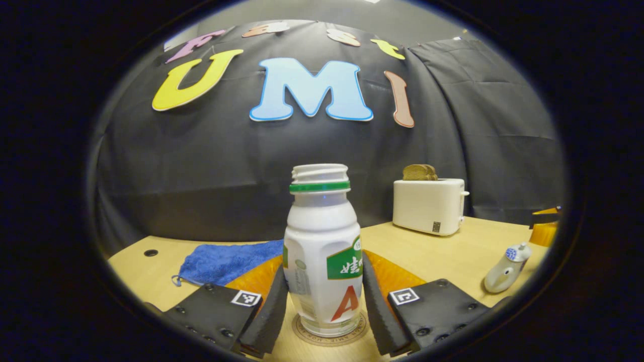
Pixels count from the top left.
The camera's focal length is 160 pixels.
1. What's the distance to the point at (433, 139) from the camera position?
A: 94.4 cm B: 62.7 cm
B: 62.7 cm
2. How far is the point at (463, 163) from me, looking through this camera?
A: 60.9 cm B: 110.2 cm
A: 60.9 cm
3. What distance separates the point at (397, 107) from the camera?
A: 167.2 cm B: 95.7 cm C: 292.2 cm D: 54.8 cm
D: 54.8 cm
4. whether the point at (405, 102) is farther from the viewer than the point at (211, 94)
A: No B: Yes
B: Yes
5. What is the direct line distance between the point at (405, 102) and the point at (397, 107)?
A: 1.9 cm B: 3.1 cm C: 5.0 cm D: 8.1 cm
D: 8.1 cm
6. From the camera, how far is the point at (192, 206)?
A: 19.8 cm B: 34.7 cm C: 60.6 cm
B: 34.7 cm
